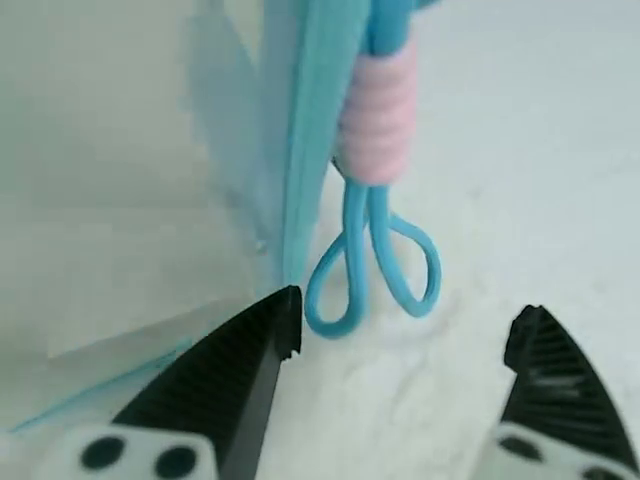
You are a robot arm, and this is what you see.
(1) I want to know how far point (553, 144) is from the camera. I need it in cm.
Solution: 24.0
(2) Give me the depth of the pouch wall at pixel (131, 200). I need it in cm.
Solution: 22.2
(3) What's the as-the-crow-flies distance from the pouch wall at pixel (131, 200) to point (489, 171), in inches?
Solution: 7.1
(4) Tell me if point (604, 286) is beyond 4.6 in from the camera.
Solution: yes
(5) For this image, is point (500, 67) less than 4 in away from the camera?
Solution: no
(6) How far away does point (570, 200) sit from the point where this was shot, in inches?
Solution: 8.9
